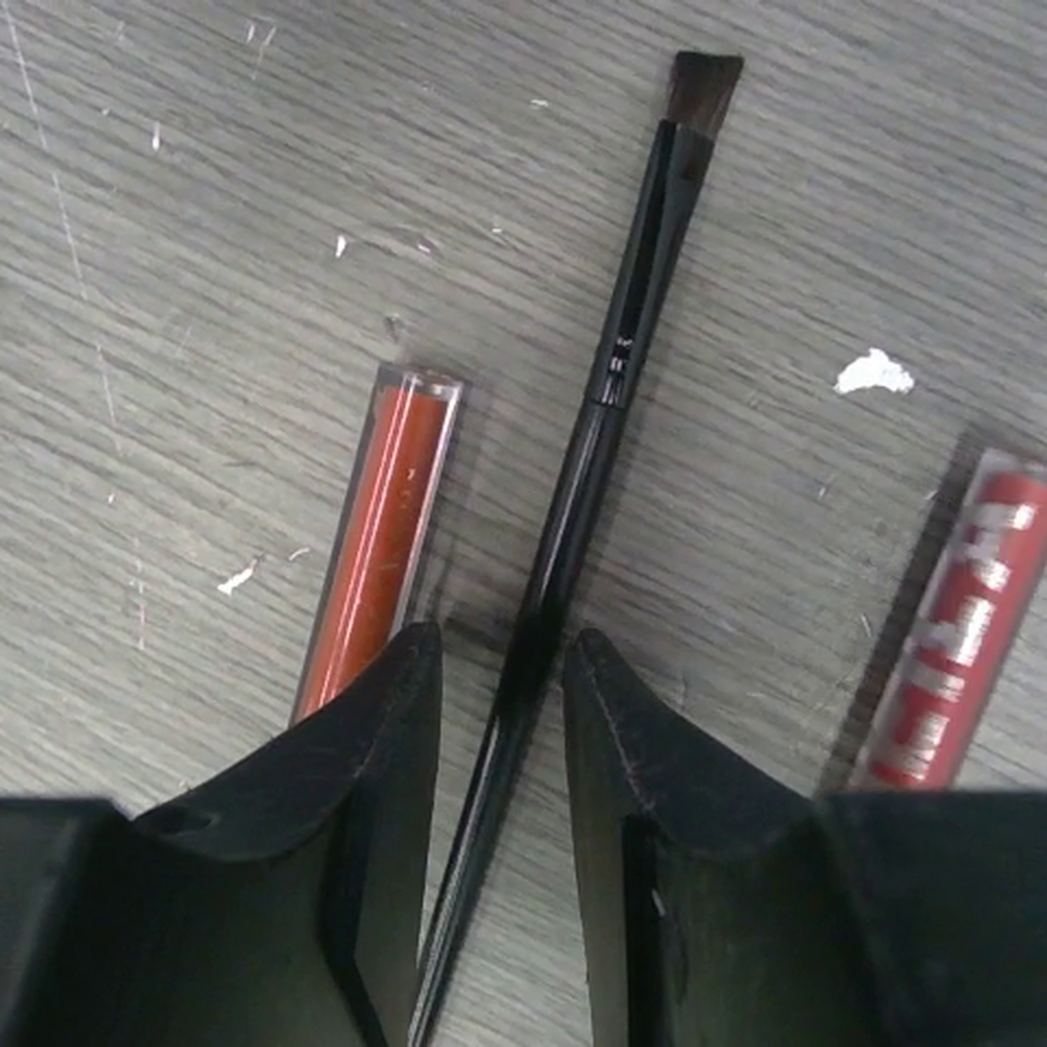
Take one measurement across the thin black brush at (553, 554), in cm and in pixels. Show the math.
Real span ≈ 15.5 cm
Opposite edges: (421, 977), (710, 57)
Apparent span = √((710 - 421)² + (977 - 57)²) = 964 px
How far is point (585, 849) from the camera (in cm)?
11.5
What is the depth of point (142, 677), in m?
0.17
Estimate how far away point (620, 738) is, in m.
0.10
